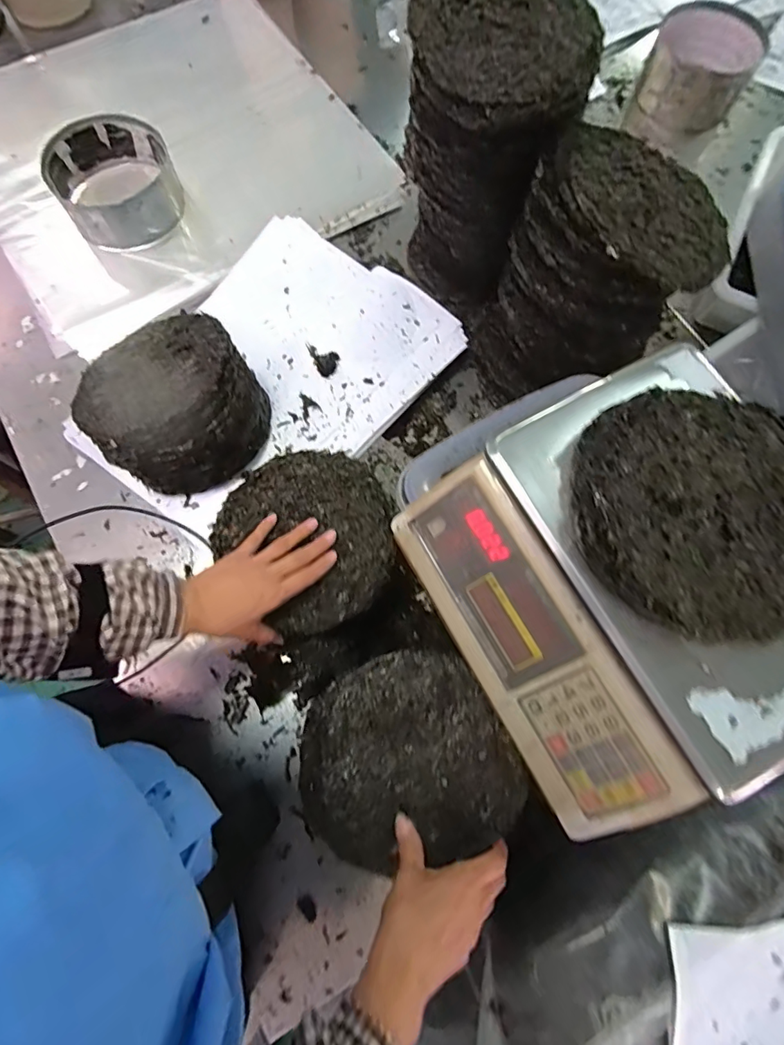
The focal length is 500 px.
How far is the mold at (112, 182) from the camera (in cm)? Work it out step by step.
Endpoints: (43, 181), (180, 181)
True size: about 21.4 cm
Apparent size = 180 - 43 = 137 px
Depth = focal length * true size / apparent size = 500 * 21.4 / 137 = 78.1 cm
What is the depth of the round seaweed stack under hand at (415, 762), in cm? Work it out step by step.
Endpoints: (299, 774), (529, 775)
True size: about 22.7 cm
Apparent size = sqrt((529 - 299)^2 + (775 - 774)^2) = 230 px
Depth = focal length * true size / apparent size = 500 * 22.7 / 230 = 49.3 cm
